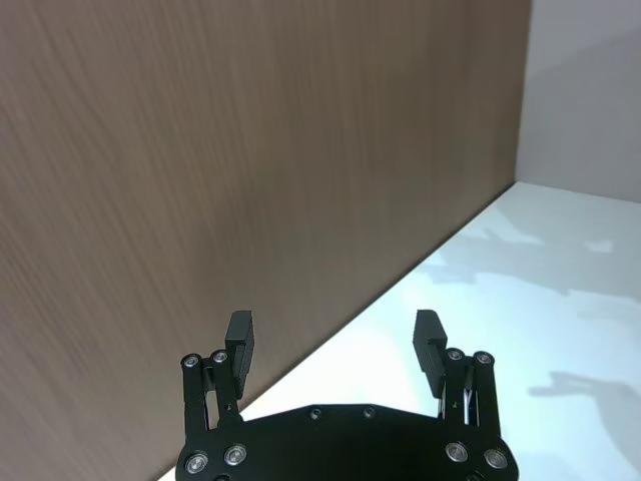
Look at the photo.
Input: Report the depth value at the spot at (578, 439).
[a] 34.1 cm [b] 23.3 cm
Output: [a]
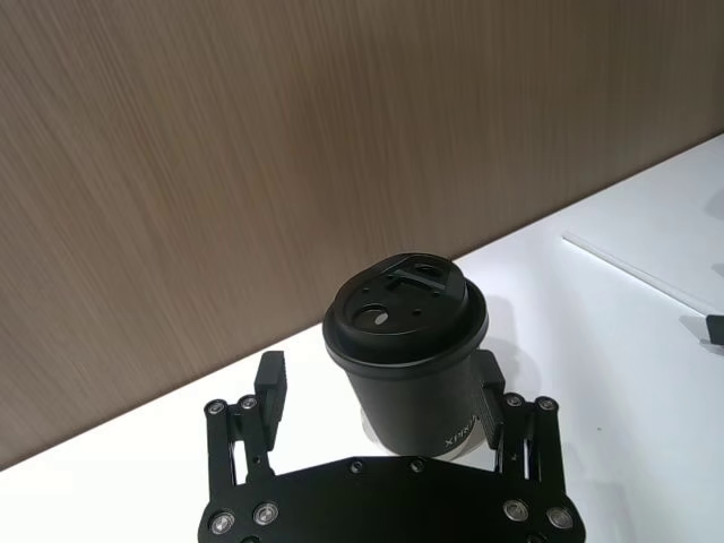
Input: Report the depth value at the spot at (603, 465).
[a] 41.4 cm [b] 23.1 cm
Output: [b]
